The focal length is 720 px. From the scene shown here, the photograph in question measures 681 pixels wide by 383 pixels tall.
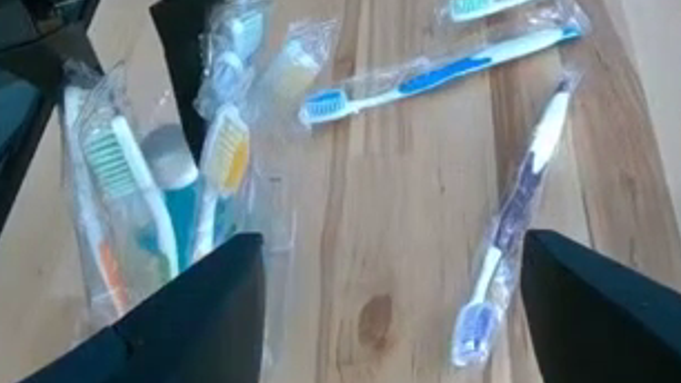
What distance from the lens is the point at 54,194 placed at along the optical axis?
18.67 inches

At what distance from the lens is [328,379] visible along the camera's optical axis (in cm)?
36.0

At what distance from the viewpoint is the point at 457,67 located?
0.45 metres

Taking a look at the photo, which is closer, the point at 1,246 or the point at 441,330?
the point at 441,330

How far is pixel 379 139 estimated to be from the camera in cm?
44.0

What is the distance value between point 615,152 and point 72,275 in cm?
32.1

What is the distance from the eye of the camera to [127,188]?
0.25 meters

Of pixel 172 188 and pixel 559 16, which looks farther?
pixel 559 16

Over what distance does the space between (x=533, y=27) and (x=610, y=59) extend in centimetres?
5.2

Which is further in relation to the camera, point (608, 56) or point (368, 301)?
point (608, 56)

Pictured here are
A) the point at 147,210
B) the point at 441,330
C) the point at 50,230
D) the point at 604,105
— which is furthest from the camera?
the point at 50,230

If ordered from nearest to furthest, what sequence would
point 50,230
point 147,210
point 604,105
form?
1. point 147,210
2. point 604,105
3. point 50,230

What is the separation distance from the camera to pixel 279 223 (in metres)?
0.42

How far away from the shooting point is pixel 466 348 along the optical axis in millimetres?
340

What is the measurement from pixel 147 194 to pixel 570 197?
0.23 m

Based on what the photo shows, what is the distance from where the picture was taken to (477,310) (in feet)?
1.15

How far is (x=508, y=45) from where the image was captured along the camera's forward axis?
0.45 meters

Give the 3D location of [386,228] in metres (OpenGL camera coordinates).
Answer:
(0.025, -0.020, -0.402)

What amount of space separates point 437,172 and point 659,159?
0.12 metres

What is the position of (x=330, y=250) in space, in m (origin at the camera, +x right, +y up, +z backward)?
(-0.006, -0.032, -0.402)

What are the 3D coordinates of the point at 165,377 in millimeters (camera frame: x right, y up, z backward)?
(-15, -16, -64)

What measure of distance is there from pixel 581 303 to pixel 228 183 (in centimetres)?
19.0

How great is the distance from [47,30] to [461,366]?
0.768 ft
